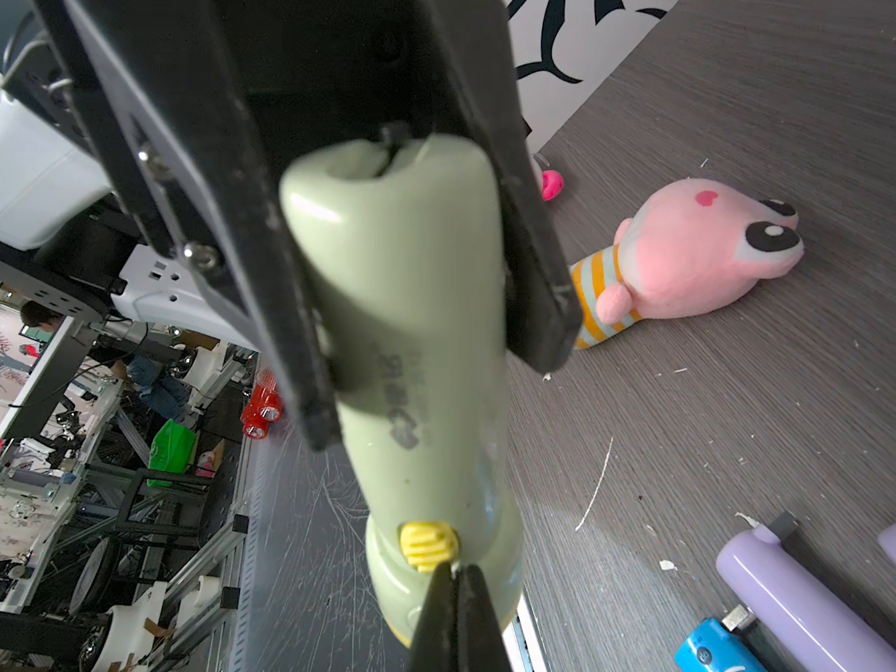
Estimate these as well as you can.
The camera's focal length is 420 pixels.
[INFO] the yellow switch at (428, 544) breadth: 13 mm
